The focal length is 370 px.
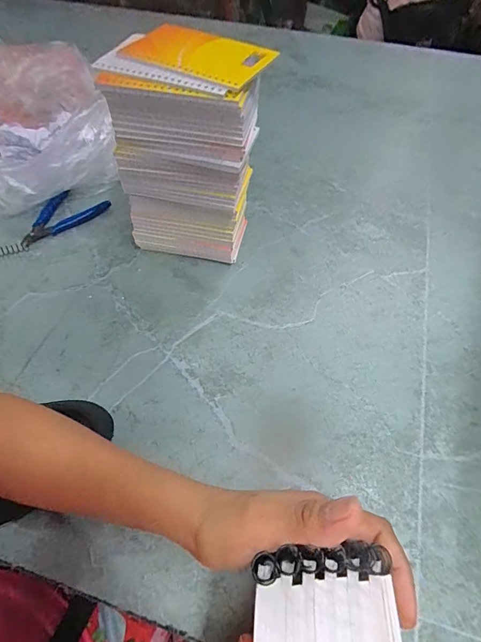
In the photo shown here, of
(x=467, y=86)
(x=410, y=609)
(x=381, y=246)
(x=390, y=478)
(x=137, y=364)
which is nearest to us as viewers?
(x=410, y=609)

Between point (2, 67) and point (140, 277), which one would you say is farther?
point (2, 67)

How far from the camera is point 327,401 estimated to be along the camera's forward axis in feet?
1.255

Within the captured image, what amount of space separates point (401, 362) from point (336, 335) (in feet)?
0.249

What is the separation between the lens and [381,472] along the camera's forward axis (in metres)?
0.343

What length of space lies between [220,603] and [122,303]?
1.053 ft

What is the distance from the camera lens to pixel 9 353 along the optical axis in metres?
0.412

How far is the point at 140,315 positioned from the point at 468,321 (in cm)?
40.1

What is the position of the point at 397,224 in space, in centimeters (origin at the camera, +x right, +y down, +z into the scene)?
(23.6, -14.6, 55.4)

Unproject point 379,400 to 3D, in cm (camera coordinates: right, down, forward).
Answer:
(14.6, 8.3, 38.5)

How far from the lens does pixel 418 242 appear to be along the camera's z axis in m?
0.525

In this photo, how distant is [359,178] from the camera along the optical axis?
62.9 cm

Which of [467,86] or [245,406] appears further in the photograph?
[467,86]

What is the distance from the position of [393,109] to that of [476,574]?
2.692 ft

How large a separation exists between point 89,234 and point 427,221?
1.657 feet

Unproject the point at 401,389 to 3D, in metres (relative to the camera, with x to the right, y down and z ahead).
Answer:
(0.172, 0.073, 0.392)

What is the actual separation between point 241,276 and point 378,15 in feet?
5.342

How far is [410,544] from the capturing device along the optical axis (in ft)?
1.012

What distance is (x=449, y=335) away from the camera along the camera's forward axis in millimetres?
433

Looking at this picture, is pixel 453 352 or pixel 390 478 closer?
pixel 390 478

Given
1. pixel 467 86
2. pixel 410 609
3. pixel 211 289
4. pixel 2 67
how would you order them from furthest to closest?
1. pixel 467 86
2. pixel 2 67
3. pixel 211 289
4. pixel 410 609

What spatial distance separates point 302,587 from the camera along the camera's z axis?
186 millimetres

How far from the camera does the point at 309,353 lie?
1.366ft
